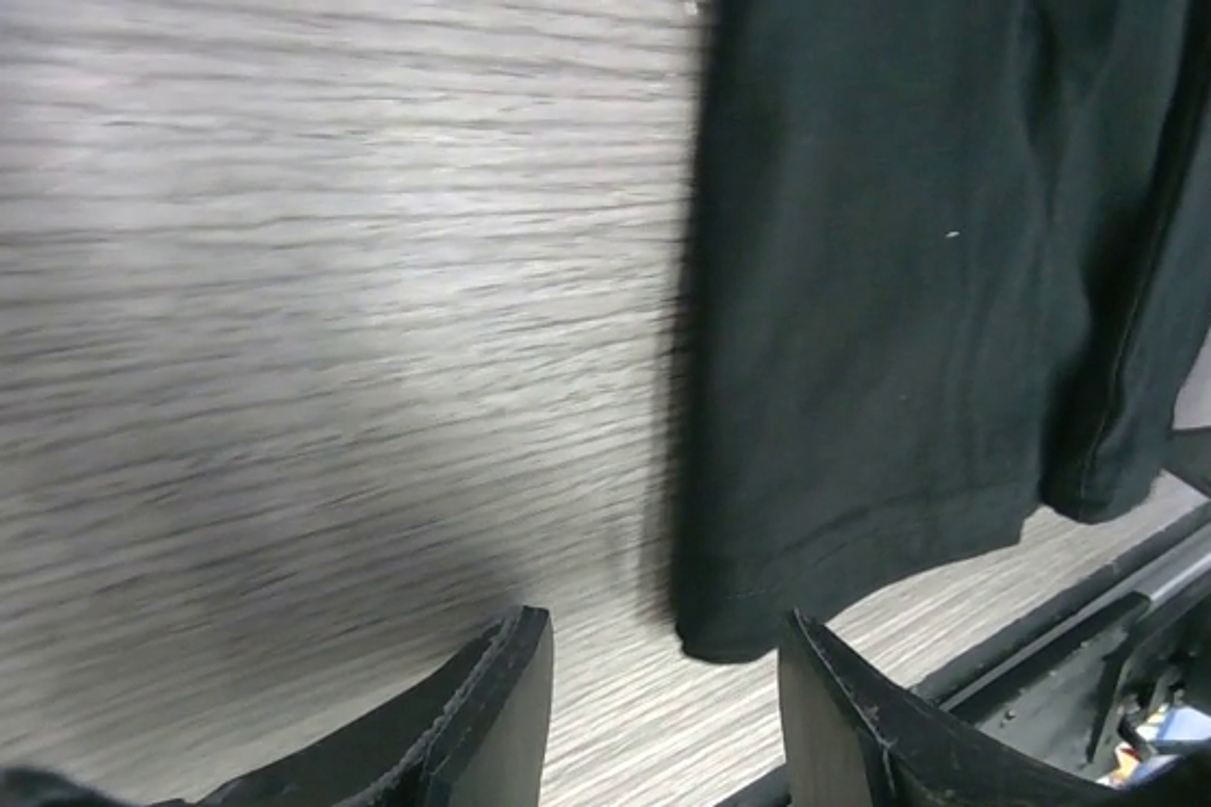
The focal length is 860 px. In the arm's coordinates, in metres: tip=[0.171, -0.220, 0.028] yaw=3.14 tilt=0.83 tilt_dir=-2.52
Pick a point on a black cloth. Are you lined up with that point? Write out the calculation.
Black cloth: pixel (971, 205)
Where the gripper would land, going straight down: (598, 590)
Offset right in the picture ≈ 0.096 m
Offset up in the picture ≈ 0.065 m
Picture right, in the arm's axes = (cos(yaw), sin(yaw)) = (cos(3.14), sin(3.14)) = (-1.000, 0.002)
Picture up, in the arm's axes = (-sin(yaw), cos(yaw)) = (-0.002, -1.000)
Move = offset right * picture right + offset up * picture up = 0.096 * (-1.000, 0.002) + 0.065 * (-0.002, -1.000) = (-0.096, -0.065) m
Goal = tip + move = (0.171, -0.220) + (-0.096, -0.065) = (0.075, -0.285) m
Distance to move = sqrt((-0.096)^2 + (-0.065)^2) = 0.116 m
Lined up (within 0.02 m)? 0.116 >= 0.02, so no
